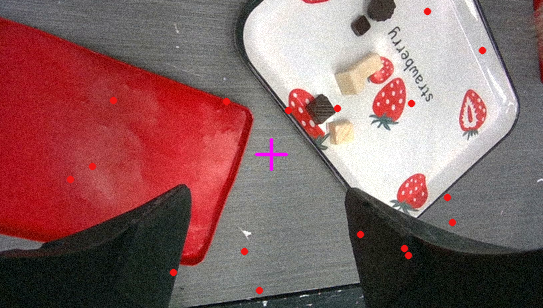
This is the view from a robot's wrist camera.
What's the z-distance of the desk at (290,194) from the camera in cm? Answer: 36.3 centimetres
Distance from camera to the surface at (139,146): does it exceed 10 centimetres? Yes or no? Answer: Yes
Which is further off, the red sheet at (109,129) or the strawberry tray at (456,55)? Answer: The strawberry tray
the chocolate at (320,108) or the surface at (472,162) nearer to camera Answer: The chocolate at (320,108)
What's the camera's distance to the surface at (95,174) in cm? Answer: 29.9 centimetres
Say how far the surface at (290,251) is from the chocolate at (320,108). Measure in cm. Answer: 19.4 centimetres
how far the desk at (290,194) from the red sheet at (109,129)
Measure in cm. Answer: 21.6 centimetres
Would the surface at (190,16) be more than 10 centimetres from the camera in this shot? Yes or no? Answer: Yes
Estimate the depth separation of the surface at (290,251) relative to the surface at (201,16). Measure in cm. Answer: 9.5 centimetres
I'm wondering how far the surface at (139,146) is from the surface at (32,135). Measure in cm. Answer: 9.7 centimetres
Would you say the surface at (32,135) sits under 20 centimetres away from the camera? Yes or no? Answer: No
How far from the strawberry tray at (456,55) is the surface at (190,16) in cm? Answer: 33.0 centimetres
